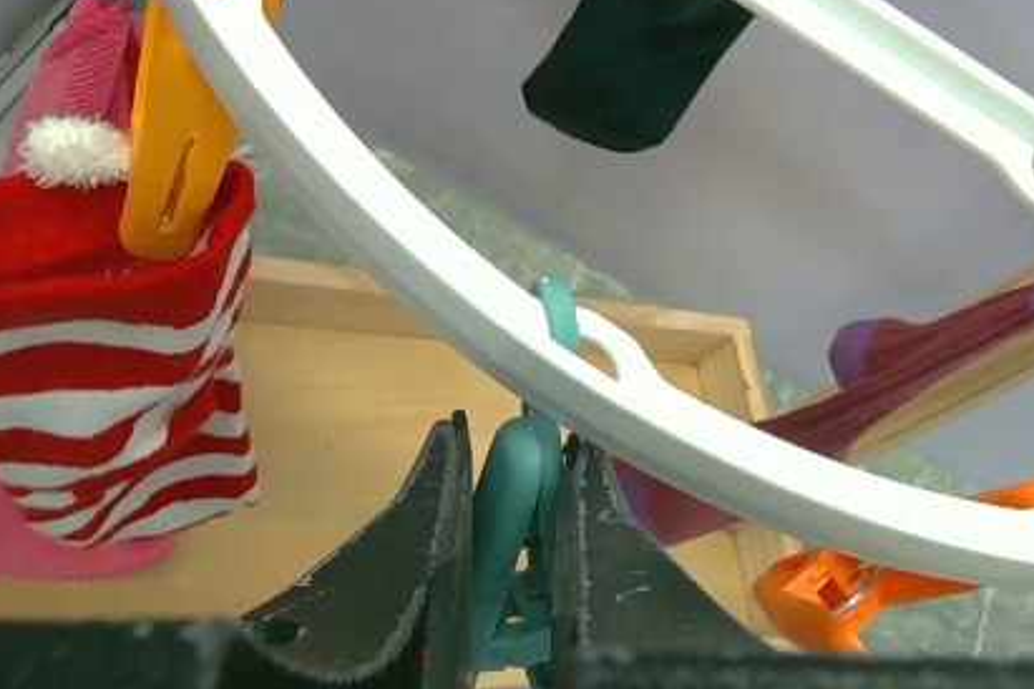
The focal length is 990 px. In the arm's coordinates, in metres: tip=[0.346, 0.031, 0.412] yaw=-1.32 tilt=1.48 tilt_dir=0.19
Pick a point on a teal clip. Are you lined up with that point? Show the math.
Teal clip: pixel (514, 511)
Going straight down, the gripper lands at: (533, 452)
Offset right in the picture ~ -0.008 m
Offset up in the picture ~ -0.016 m
Picture right, in the arm's axes = (cos(yaw), sin(yaw)) = (cos(-1.32), sin(-1.32)) = (0.248, -0.969)
Picture up, in the arm's axes = (-sin(yaw), cos(yaw)) = (0.969, 0.248)
Move = offset right * picture right + offset up * picture up = -0.008 * (0.248, -0.969) + (-0.016) * (0.969, 0.248) = (-0.017, 0.004) m
Goal = tip + move = (0.346, 0.031) + (-0.017, 0.004) = (0.329, 0.035) m
Length of the move = sqrt((-0.017)**2 + 0.004**2) = 0.017 m
Lined up (within 0.02 m)? 0.017 < 0.02, so yes
